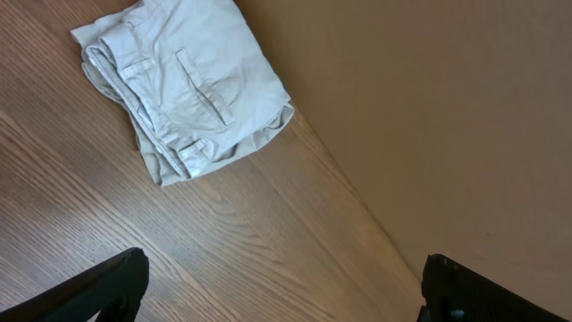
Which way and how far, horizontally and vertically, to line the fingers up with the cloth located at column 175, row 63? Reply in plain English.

16.4 cm to the left and 1.6 cm up in the gripper frame.

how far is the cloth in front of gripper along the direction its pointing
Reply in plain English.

Looks like 37.3 cm.

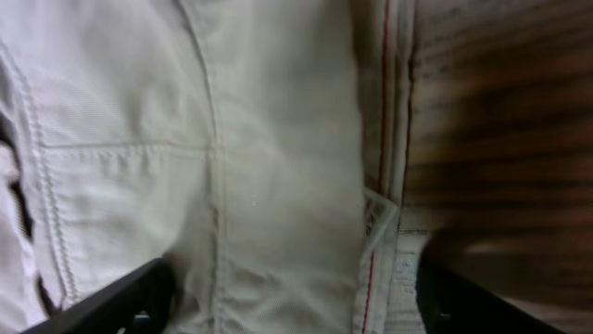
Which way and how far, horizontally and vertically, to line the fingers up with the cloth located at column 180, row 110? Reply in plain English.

3.3 cm to the left and 4.9 cm up in the gripper frame.

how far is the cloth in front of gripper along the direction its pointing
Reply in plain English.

Looks like 1.5 cm.

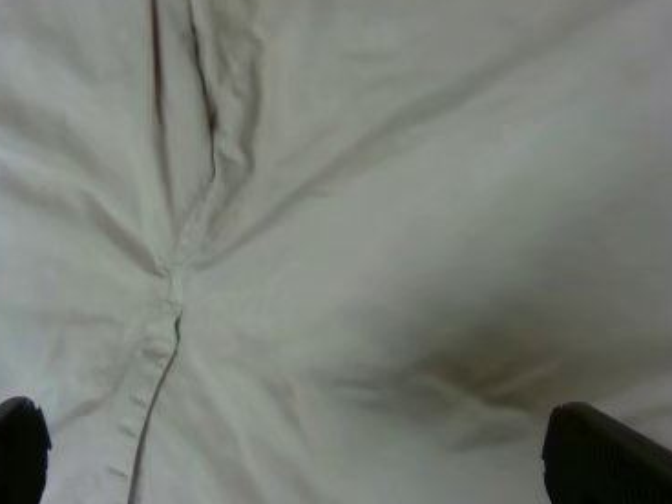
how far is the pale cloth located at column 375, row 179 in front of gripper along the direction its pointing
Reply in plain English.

Looks like 18.5 cm.

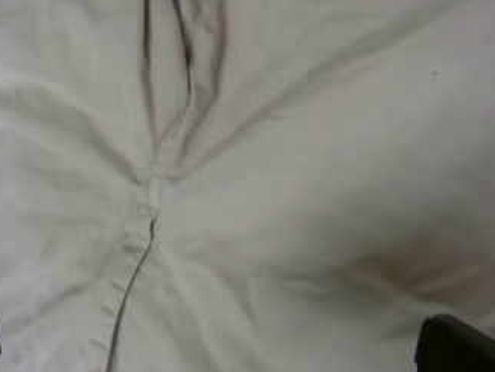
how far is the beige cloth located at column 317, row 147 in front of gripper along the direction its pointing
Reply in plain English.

Looks like 17.5 cm.

